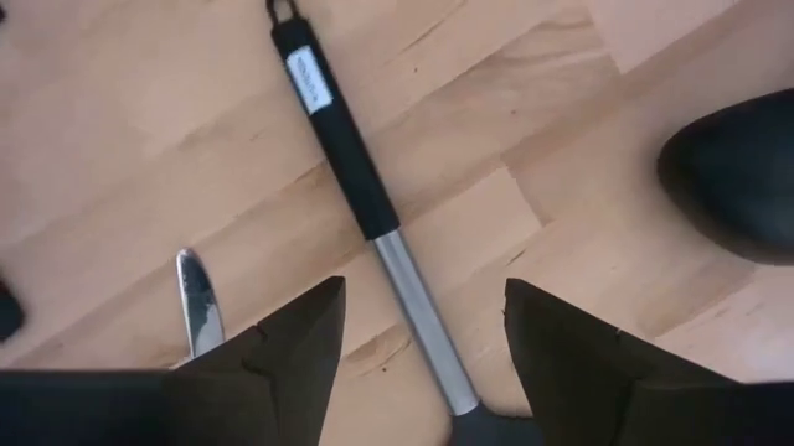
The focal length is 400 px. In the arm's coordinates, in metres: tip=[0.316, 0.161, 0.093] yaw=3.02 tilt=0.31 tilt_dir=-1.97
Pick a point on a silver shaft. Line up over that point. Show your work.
Silver shaft: pixel (410, 285)
Spot straight below the gripper: (400, 253)
Error right in the image ≈ 0.006 m
Error up in the image ≈ -0.016 m
Image right, in the arm's axes = (cos(yaw), sin(yaw)) = (cos(3.02), sin(3.02)) = (-0.993, 0.121)
Image up, in the arm's axes = (-sin(yaw), cos(yaw)) = (-0.121, -0.993)
Move = error right × image right + error up × image up = 0.006 × (-0.993, 0.121) + (-0.016) × (-0.121, -0.993) = (-0.004, 0.017) m
Goal = tip + move = (0.316, 0.161) + (-0.004, 0.017) = (0.312, 0.178) m
Length of the move = √((-0.004)² + 0.017²) = 0.017 m
Already lined up (within 0.02 m)? 0.017 < 0.02, so yes
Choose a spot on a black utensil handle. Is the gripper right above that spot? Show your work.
Black utensil handle: pixel (295, 42)
Spot straight below the gripper: (400, 253)
Error right in the image ≈ -0.047 m
Error up in the image ≈ 0.097 m
Image right, in the arm's axes = (cos(yaw), sin(yaw)) = (cos(3.02), sin(3.02)) = (-0.993, 0.121)
Image up, in the arm's axes = (-sin(yaw), cos(yaw)) = (-0.121, -0.993)
Move = error right × image right + error up × image up = -0.047 × (-0.993, 0.121) + 0.097 × (-0.121, -0.993) = (0.035, -0.102) m
Goal = tip + move = (0.316, 0.161) + (0.035, -0.102) = (0.351, 0.059) m
Length of the move = √(0.035² + (-0.102)²) = 0.108 m
Lined up (within 0.02 m)? 0.108 ≥ 0.02, so no
